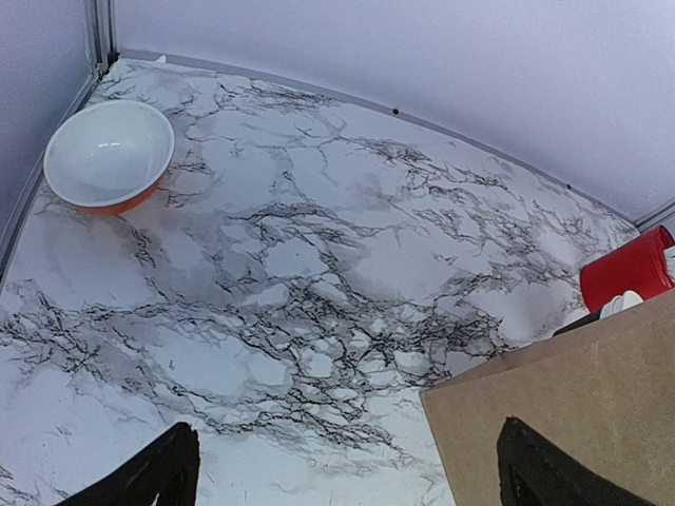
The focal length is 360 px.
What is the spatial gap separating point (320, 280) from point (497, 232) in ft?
0.857

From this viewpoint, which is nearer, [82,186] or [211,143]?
[82,186]

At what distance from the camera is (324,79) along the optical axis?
0.457m

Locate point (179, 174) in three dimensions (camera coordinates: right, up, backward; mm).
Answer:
(-160, 84, -316)

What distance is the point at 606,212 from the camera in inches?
24.81

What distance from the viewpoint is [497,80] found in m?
0.437

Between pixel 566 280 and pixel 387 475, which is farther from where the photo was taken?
pixel 566 280

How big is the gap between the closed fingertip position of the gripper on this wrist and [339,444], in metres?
0.199

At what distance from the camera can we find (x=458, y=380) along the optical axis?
0.284 m

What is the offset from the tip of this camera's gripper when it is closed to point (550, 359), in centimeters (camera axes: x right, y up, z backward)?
(12.9, -1.0, -10.1)

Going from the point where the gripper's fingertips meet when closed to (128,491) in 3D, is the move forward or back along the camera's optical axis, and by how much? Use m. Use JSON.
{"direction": "back", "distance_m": 0.036}

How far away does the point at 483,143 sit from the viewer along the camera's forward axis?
0.552 m

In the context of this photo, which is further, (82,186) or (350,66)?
(350,66)

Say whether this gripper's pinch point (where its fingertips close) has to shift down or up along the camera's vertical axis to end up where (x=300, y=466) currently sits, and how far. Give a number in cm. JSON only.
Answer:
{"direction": "down", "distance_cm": 11.0}

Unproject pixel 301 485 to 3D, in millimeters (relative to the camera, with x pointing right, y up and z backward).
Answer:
(-34, -178, -242)

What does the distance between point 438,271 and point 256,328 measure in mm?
202

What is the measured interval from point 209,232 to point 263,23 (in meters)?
0.282

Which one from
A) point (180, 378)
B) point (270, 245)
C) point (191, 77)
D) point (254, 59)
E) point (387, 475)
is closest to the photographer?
point (180, 378)

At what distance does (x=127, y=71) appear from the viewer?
1.129 feet

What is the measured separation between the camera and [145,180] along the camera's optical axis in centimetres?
27.6

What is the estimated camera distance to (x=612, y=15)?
30.2 centimetres

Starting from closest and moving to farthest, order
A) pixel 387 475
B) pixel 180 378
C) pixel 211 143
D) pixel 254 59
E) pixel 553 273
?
pixel 180 378, pixel 387 475, pixel 211 143, pixel 254 59, pixel 553 273

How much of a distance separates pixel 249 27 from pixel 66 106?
25.7 cm

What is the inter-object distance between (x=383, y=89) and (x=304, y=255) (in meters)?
0.296

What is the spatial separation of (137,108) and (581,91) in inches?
23.32

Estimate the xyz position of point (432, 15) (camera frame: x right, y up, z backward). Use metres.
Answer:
(0.110, 0.302, -0.359)

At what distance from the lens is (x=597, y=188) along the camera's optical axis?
0.628 metres
